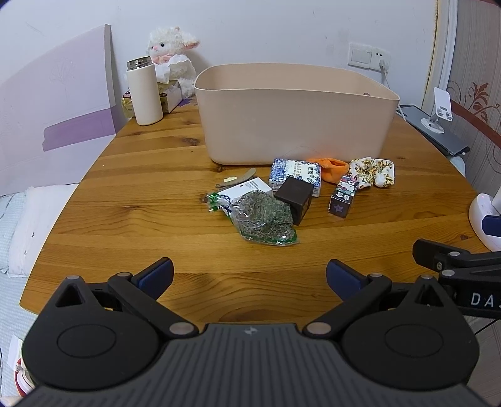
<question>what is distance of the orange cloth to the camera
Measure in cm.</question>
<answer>28.2cm.</answer>
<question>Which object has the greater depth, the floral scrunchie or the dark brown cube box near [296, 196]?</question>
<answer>The floral scrunchie.</answer>
